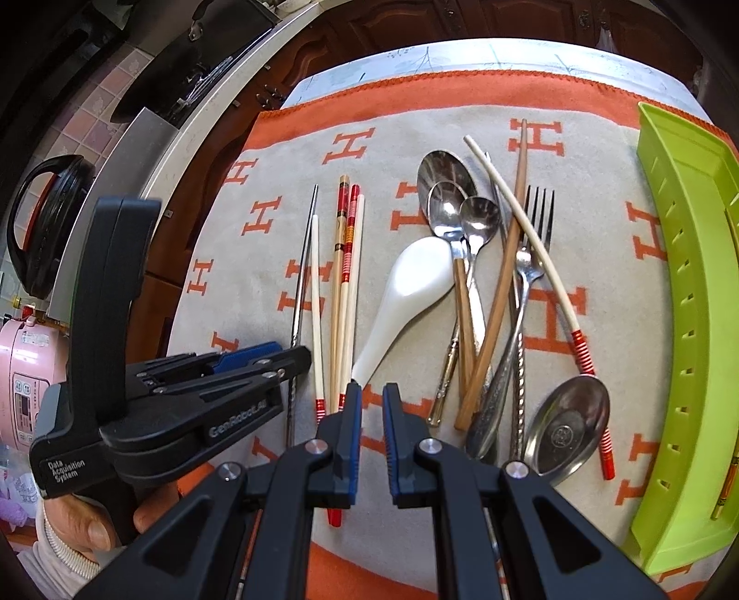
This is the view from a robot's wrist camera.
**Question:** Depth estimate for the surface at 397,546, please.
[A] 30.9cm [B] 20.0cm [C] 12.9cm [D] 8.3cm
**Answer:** [C]

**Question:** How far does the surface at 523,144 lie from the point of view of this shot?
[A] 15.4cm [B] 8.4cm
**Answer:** [A]

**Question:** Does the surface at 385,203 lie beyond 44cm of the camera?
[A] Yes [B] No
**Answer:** [B]

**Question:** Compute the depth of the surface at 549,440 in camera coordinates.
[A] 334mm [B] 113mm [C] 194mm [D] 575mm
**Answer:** [B]

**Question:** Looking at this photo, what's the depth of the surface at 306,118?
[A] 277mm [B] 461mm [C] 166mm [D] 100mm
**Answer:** [A]

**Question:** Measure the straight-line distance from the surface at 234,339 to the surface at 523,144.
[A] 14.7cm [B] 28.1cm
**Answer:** [B]

